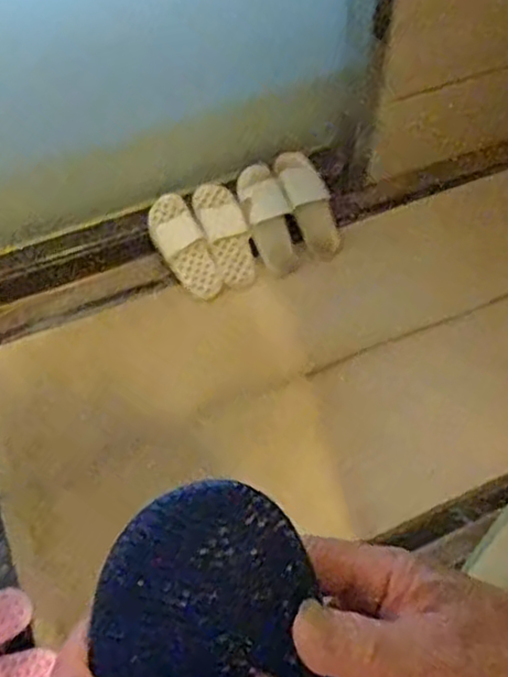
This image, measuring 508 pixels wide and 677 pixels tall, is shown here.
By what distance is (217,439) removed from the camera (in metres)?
1.66

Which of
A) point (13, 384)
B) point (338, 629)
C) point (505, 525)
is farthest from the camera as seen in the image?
point (13, 384)

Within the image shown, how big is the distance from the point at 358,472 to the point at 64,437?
62.7cm

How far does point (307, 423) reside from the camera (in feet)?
5.37

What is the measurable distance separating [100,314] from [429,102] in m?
0.88

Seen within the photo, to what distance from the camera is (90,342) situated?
5.395 ft

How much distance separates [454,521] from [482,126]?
0.85 m

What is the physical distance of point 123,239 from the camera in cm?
168.0

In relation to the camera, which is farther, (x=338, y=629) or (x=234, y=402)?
(x=234, y=402)

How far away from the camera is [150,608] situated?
0.34 m

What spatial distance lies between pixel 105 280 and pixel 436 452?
803 millimetres

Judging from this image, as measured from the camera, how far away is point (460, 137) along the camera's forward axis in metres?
1.71

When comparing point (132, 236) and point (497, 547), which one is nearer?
point (497, 547)

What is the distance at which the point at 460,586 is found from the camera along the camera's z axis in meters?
0.34

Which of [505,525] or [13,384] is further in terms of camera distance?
[13,384]

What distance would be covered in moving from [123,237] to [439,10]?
82.2 centimetres

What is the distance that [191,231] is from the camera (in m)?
1.67

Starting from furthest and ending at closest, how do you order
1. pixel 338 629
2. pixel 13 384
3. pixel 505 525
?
pixel 13 384 → pixel 505 525 → pixel 338 629

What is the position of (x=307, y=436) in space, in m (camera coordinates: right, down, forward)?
(0.116, 0.209, 1.642)

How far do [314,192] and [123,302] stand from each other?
1.641 ft

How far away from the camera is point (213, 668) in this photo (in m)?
0.34

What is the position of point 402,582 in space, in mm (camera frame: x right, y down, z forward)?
(67, 110, 350)

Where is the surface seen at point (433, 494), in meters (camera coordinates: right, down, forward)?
(0.375, 0.325, 1.597)
